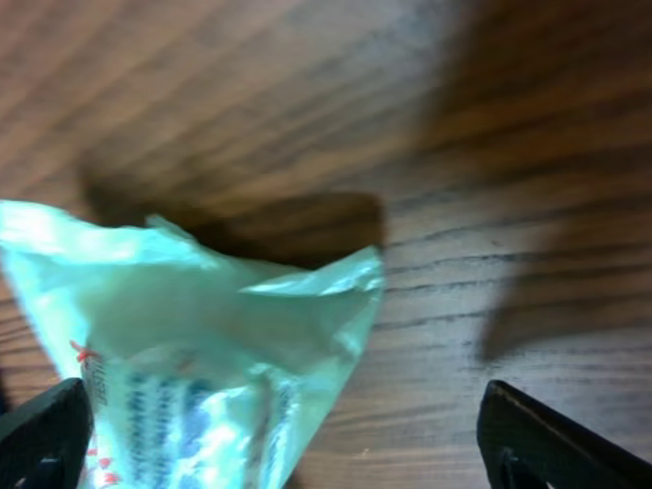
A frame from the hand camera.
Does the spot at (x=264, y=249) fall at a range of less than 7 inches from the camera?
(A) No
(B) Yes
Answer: B
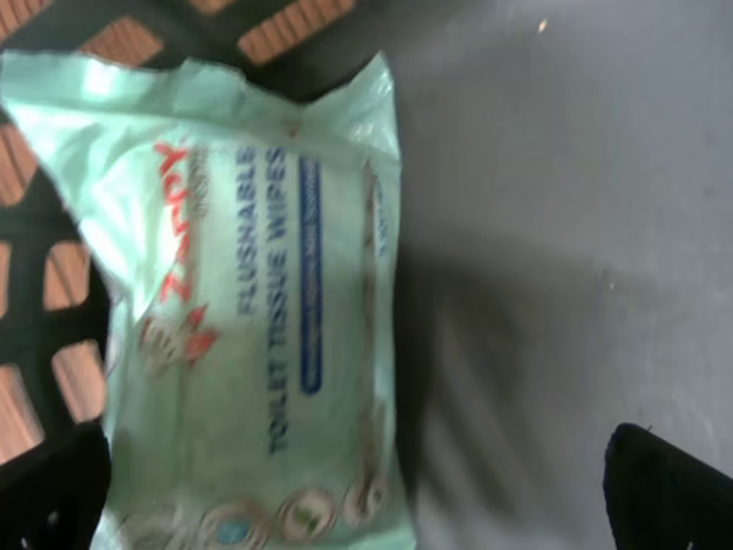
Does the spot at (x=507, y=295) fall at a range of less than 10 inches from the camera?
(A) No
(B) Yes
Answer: B
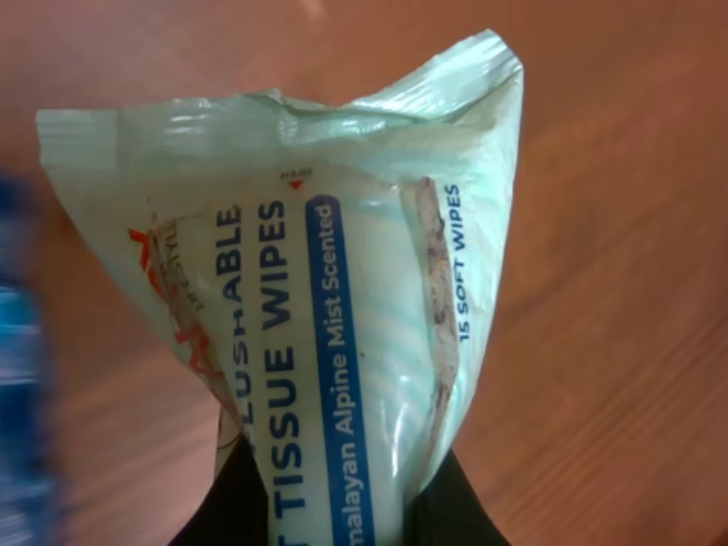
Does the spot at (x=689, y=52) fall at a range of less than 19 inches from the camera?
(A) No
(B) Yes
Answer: B
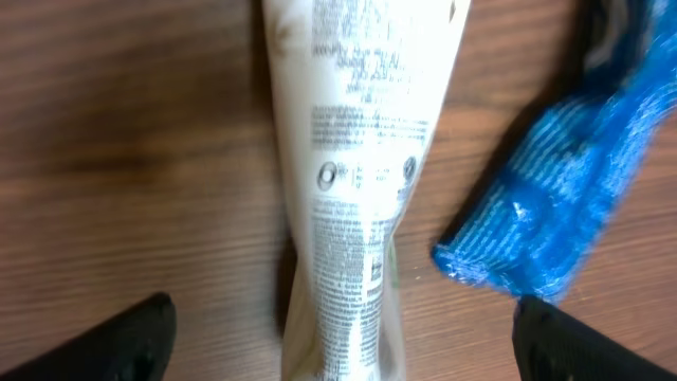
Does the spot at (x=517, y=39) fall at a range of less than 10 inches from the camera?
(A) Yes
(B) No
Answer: A
